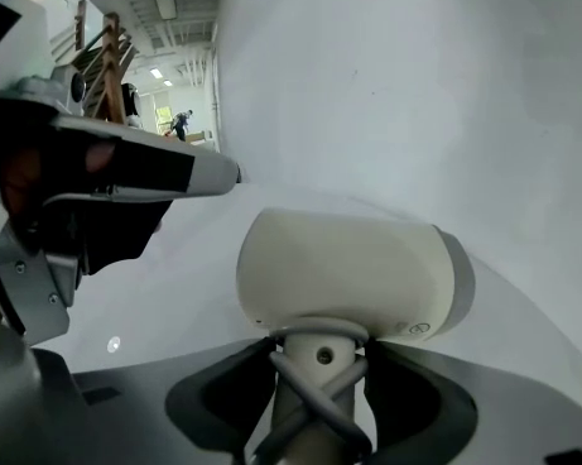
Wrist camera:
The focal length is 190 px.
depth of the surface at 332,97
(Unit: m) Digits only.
0.366

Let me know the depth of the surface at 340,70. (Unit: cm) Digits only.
31.6

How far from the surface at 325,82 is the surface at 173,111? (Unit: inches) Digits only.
289.6

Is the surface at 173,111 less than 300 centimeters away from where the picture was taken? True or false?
false

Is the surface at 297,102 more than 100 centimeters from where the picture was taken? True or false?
false

